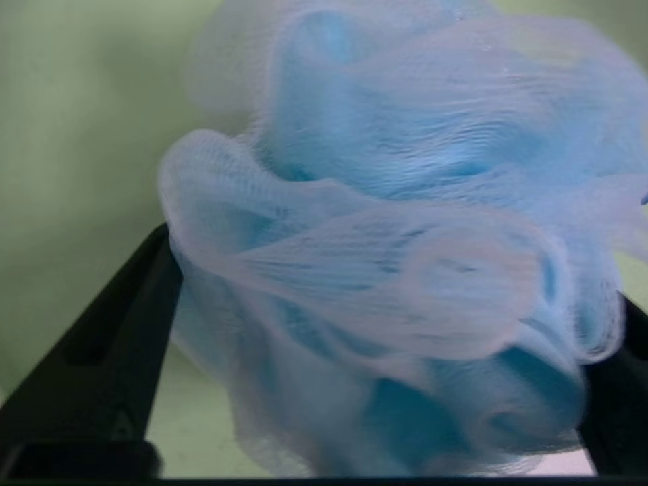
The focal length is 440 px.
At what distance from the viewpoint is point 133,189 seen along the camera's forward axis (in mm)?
154

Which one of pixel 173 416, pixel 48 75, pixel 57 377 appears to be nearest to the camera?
pixel 57 377

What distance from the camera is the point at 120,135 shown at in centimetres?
15.0

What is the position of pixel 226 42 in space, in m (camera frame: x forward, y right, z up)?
(0.156, -0.035, 0.072)

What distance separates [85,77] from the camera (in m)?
0.145

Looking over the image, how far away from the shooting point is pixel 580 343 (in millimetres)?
82

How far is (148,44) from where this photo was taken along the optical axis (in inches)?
5.88

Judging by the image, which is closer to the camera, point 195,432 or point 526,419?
point 526,419

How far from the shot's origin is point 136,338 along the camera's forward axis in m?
0.081

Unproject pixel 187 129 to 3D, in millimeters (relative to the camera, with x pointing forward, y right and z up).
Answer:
(156, -50, 41)

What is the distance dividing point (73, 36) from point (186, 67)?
37mm

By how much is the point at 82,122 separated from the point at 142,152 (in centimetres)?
2.2

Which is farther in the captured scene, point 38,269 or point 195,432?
point 195,432

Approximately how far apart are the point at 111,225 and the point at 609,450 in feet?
0.506

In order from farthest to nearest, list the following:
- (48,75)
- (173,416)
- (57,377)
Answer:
1. (173,416)
2. (48,75)
3. (57,377)

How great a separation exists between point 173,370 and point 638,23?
251 mm

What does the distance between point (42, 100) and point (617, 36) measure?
23.6 centimetres

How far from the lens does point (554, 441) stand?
85 millimetres

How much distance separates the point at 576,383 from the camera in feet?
0.273

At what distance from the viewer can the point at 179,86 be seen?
0.154m

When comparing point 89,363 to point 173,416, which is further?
point 173,416

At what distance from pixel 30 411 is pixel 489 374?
0.077m

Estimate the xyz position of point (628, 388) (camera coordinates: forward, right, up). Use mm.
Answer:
(75, 52, -25)
